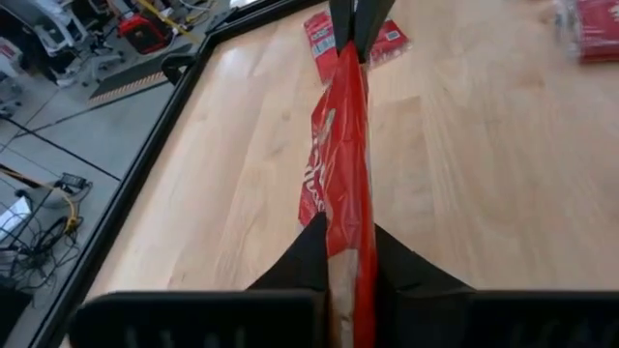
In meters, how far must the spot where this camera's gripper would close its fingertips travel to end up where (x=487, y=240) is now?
0.135

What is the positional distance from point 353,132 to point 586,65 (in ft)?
0.845

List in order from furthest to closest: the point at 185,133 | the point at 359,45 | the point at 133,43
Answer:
the point at 133,43 > the point at 185,133 > the point at 359,45

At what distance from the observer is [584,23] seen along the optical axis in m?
0.248

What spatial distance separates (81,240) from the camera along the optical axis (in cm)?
206.5

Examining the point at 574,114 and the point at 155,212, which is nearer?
the point at 574,114

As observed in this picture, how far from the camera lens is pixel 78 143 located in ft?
10.305

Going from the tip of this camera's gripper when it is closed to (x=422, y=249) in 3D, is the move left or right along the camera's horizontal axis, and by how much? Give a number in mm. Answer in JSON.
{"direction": "right", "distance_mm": 64}

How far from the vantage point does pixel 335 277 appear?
7.1 cm

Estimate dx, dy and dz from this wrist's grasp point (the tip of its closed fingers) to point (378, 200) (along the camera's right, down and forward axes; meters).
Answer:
(0.043, 0.000, 0.138)

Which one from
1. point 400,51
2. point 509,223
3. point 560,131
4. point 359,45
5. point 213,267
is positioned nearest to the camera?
point 359,45

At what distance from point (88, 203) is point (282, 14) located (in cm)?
246.7

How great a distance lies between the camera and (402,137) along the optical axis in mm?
275

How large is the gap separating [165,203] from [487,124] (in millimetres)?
342

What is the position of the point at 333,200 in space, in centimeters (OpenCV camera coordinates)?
(0.6, 0.6, 8.6)

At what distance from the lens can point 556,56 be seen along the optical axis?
256 mm

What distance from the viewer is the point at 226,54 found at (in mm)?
557

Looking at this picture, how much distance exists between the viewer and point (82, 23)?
3920 mm

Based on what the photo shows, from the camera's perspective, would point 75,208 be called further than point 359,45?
Yes

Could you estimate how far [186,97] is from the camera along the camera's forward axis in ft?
1.683

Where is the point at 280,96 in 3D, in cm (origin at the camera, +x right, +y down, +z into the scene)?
(-4.1, -10.3, 40.0)

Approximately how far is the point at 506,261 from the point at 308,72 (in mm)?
311

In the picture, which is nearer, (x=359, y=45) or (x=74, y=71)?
(x=359, y=45)

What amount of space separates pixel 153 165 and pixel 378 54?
33.0cm

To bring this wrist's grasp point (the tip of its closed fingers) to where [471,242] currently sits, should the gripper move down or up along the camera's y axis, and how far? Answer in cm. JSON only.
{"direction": "down", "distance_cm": 2.3}

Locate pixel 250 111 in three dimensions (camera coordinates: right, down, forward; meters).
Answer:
(-0.081, -0.085, 0.410)

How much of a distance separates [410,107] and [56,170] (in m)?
3.581
